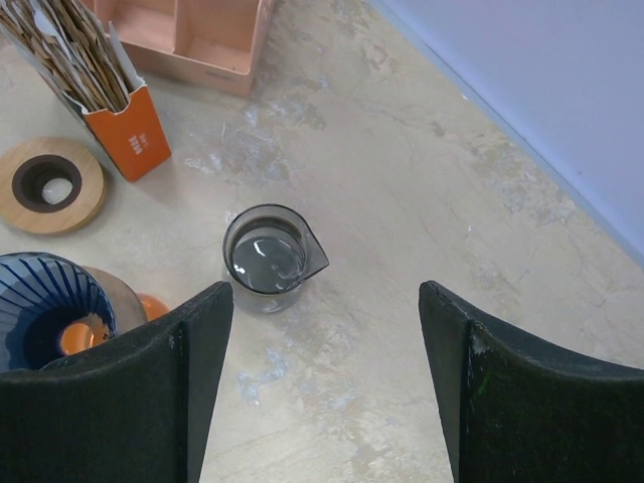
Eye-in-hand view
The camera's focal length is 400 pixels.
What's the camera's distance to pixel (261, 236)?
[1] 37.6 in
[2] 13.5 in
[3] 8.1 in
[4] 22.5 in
[2] 13.5 in
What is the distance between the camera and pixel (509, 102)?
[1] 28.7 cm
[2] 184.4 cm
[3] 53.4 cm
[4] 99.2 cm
[3] 53.4 cm
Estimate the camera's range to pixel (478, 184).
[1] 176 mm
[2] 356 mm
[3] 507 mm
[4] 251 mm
[3] 507 mm
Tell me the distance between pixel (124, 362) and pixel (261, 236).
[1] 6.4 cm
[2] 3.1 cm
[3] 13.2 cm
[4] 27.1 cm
[4] 27.1 cm
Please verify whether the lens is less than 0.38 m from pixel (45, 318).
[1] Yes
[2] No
[1] Yes
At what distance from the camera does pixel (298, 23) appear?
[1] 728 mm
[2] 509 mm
[2] 509 mm
